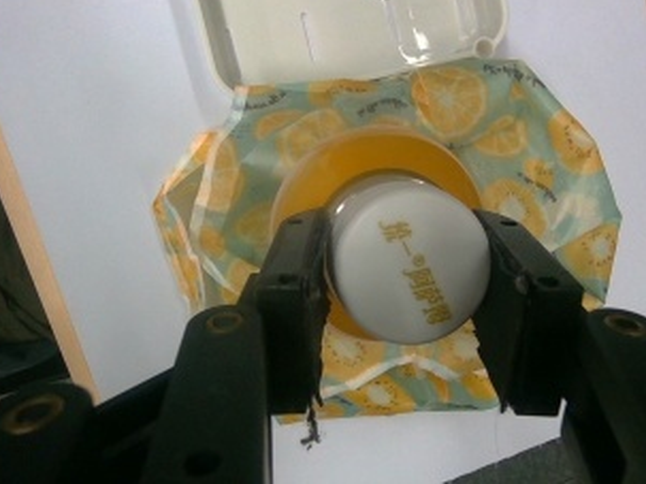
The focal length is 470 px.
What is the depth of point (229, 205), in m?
0.286
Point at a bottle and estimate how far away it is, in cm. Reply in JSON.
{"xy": [410, 259], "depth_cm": 9.0}
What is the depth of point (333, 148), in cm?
13.1
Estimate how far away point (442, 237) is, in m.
0.090
